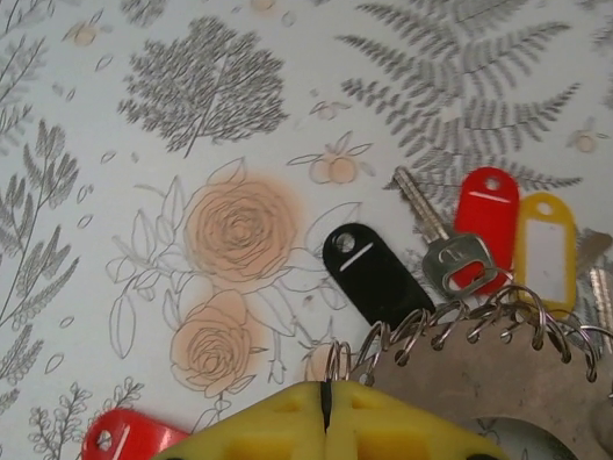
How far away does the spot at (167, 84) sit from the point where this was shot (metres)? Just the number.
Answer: 0.175
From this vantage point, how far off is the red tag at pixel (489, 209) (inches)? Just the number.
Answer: 6.5
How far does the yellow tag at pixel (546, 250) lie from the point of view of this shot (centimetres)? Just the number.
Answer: 16.4
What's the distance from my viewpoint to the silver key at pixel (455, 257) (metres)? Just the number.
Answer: 0.158
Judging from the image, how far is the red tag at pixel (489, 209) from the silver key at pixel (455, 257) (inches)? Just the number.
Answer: 0.9
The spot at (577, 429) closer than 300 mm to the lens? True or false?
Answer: True.
